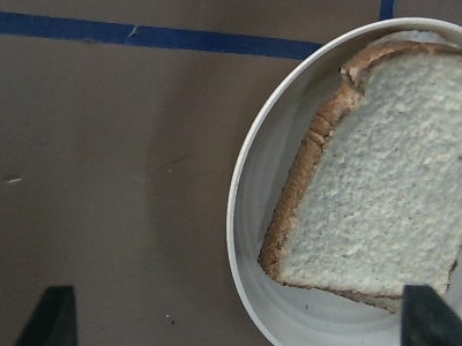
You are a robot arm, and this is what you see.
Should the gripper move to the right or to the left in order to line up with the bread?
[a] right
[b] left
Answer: a
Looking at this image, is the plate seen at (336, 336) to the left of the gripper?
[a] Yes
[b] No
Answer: b
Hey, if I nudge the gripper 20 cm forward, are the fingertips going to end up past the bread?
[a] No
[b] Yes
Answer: b
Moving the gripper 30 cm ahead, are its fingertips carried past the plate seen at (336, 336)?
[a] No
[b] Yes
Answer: b
